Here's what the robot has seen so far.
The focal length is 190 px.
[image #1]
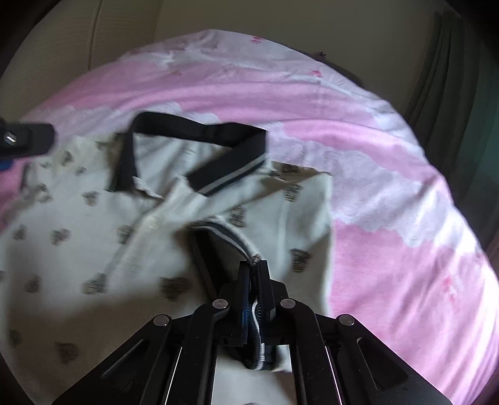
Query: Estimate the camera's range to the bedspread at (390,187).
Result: 21.5 cm.
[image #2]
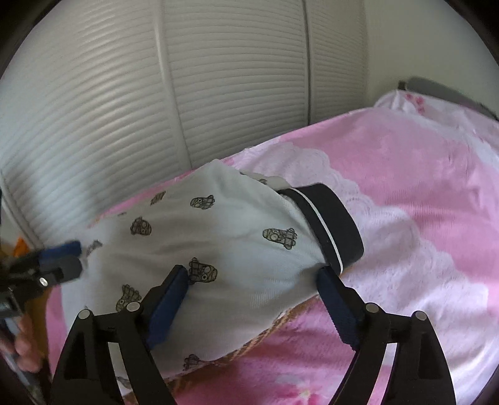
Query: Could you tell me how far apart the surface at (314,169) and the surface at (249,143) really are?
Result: 79.9 cm.
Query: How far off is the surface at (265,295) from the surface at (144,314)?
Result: 6.2 cm.
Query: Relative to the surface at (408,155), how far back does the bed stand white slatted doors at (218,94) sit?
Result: 50.2 cm.
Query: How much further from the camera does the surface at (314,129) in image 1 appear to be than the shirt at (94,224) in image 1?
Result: 12.1 cm.
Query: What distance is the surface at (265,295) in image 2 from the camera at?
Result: 9.7 cm.
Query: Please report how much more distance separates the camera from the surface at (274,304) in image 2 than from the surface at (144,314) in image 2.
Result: 3.1 cm.
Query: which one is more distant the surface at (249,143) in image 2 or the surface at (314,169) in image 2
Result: The surface at (249,143) in image 2.
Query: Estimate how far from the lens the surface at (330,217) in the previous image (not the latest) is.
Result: 16.1 cm.
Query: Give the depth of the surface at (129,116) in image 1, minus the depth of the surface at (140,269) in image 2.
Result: 9.8 cm.
